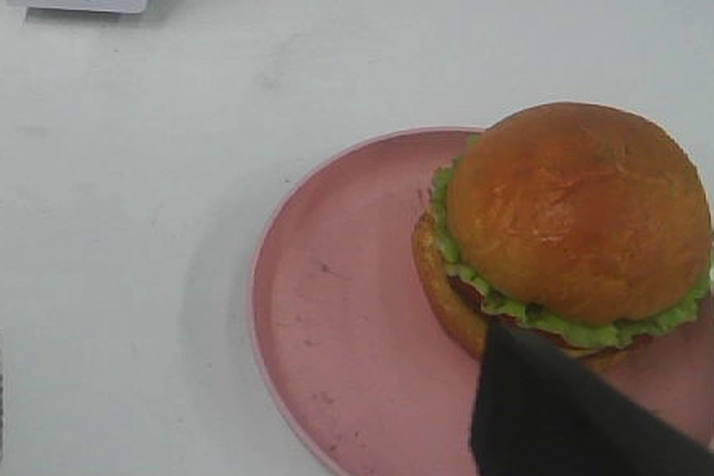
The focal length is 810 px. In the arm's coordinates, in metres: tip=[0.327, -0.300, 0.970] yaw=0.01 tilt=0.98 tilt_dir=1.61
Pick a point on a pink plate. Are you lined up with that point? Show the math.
Pink plate: at (352, 325)
Going straight down, the gripper lands: below the image
Error right in the image ≈ 0.052 m
Error up in the image ≈ 0.122 m
Image right, in the arm's axes = (cos(yaw), sin(yaw)) = (cos(0.01), sin(0.01)) = (1.000, 0.010)
Image up, in the arm's axes = (-sin(yaw), cos(yaw)) = (-0.010, 1.000)
Move = error right × image right + error up × image up = 0.052 × (1.000, 0.010) + 0.122 × (-0.010, 1.000) = (0.051, 0.123) m
New position = tip + move = (0.327, -0.300) + (0.051, 0.123) = (0.378, -0.177) m
Length of the move = √(0.051² + 0.123²) = 0.133 m
Lined up (within 0.02 m)? 0.133 ≥ 0.02, so no
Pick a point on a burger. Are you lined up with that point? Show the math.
Burger: at (572, 233)
Going straight down, the gripper lands: below the image
Error right in the image ≈ 0.128 m
Error up in the image ≈ 0.120 m
Image right, in the arm's axes = (cos(yaw), sin(yaw)) = (cos(0.01), sin(0.01)) = (1.000, 0.010)
Image up, in the arm's axes = (-sin(yaw), cos(yaw)) = (-0.010, 1.000)
Move = error right × image right + error up × image up = 0.128 × (1.000, 0.010) + 0.120 × (-0.010, 1.000) = (0.127, 0.121) m
New position = tip + move = (0.327, -0.300) + (0.127, 0.121) = (0.454, -0.179) m
Length of the move = √(0.127² + 0.121²) = 0.175 m
Lined up (within 0.02 m)? 0.175 ≥ 0.02, so no
